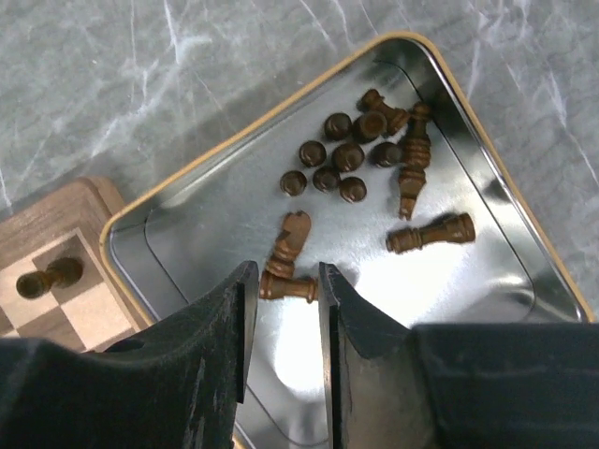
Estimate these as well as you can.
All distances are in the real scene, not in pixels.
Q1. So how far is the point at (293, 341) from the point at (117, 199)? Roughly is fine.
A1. Measured in 3D, the distance from the point at (293, 341) to the point at (117, 199) is 14 cm.

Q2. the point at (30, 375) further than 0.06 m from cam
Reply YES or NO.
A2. NO

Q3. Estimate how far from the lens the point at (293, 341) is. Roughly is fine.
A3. From the lens, the point at (293, 341) is about 25 cm away.

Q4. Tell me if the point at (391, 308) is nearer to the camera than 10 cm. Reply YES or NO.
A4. NO

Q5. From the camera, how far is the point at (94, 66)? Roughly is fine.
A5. The point at (94, 66) lies at roughly 24 cm from the camera.

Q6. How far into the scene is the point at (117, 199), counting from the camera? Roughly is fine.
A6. The range from the camera to the point at (117, 199) is 24 cm.

